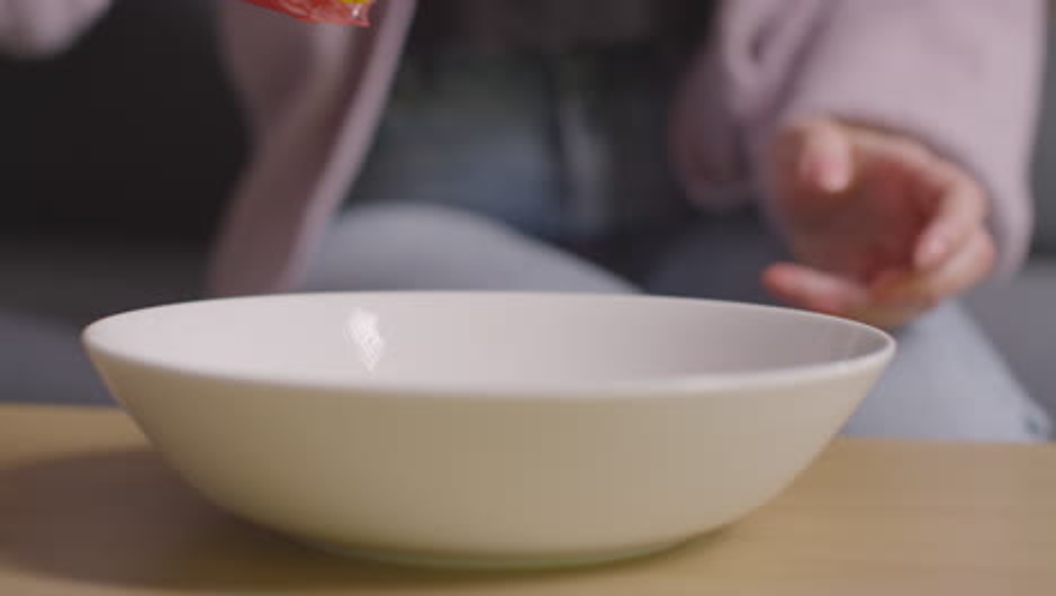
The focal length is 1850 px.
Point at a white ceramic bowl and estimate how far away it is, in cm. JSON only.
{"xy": [486, 416], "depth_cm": 49.4}
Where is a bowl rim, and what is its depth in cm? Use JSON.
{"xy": [488, 387], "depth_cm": 49.5}
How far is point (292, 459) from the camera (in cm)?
51.0
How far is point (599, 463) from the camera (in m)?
0.50
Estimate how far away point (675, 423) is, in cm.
50.2
